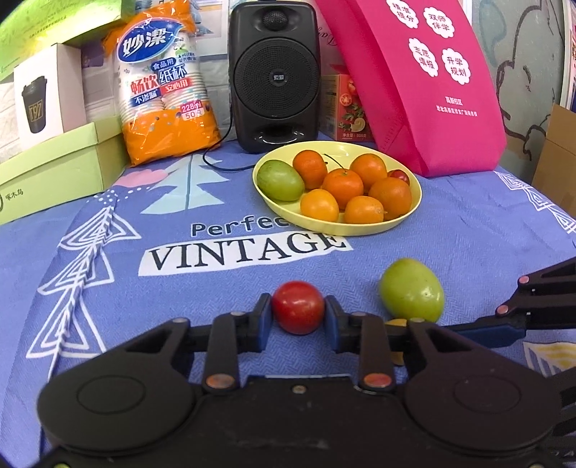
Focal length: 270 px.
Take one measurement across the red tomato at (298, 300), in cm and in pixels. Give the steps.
Real span ≈ 3.0 cm
Edges: (298, 280), (298, 335)
Apparent span = 335 - 280 = 55 px
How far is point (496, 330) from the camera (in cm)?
10.6
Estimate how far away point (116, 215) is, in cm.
24.1
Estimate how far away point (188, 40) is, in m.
0.31
